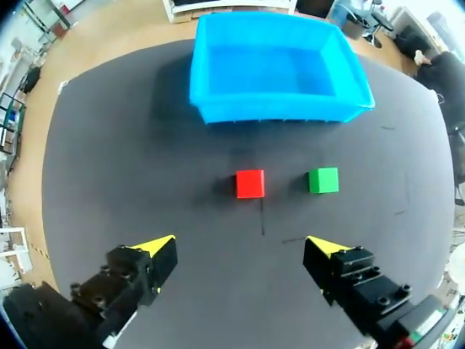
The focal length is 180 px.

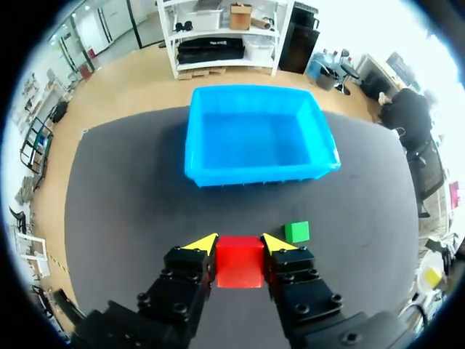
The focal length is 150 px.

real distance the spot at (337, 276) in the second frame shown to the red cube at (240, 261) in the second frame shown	26.3 cm
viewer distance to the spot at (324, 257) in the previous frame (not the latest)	7.1 cm
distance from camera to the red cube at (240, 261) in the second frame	8.5 cm
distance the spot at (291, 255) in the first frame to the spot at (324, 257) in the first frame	15.9 cm
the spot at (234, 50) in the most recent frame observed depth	117.6 cm
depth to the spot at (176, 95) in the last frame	125.5 cm
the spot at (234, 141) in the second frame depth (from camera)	27.5 cm
